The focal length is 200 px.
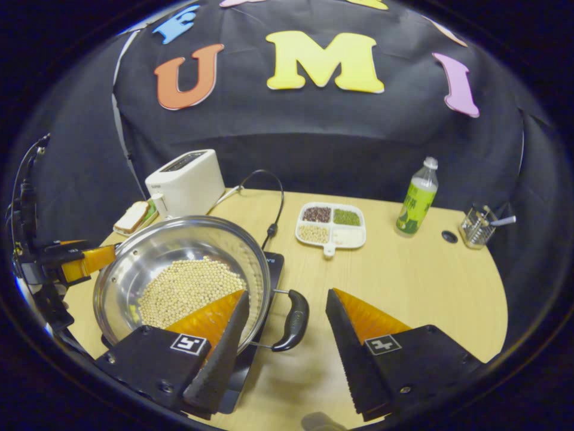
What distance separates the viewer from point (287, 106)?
503mm

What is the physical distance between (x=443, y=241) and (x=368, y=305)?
454 mm

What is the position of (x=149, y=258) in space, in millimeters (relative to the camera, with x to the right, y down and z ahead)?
(-231, 80, 255)

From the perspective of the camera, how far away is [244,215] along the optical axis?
505mm

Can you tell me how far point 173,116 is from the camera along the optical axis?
0.54 metres

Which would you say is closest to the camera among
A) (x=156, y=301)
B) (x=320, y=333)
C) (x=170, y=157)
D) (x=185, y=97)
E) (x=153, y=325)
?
(x=153, y=325)

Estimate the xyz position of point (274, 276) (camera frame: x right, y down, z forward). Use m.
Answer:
(-0.020, 0.111, 0.292)

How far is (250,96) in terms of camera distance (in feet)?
1.60

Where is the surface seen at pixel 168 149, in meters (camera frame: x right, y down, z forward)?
(-0.480, -0.306, 0.635)

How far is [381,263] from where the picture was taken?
0.36 metres

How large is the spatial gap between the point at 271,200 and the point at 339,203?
202mm

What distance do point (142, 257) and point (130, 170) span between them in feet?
2.32

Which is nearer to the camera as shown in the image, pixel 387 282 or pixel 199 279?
pixel 199 279

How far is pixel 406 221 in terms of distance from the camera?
0.39 m

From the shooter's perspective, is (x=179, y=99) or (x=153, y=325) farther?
(x=179, y=99)

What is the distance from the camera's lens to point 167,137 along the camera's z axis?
1.967 ft

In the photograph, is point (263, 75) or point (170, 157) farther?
point (170, 157)

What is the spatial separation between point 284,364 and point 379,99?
751mm

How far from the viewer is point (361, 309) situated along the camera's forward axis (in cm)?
10.6

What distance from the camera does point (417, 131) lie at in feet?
1.53

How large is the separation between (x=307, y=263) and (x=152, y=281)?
290mm

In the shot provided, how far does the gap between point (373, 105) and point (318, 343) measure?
26.93 inches

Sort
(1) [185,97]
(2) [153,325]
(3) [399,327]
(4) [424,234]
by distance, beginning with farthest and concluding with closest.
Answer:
1. (1) [185,97]
2. (4) [424,234]
3. (2) [153,325]
4. (3) [399,327]
